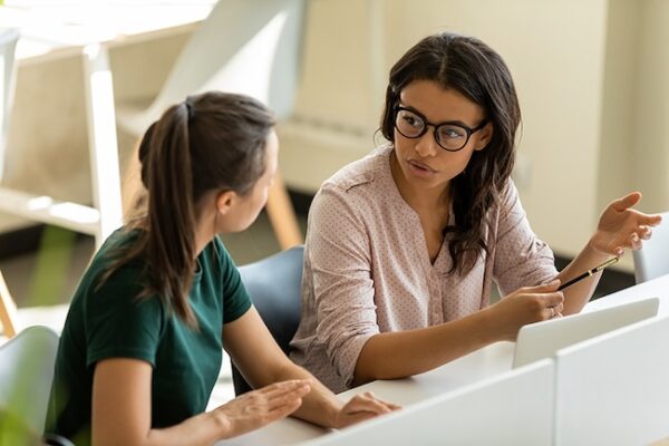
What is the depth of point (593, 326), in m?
2.544
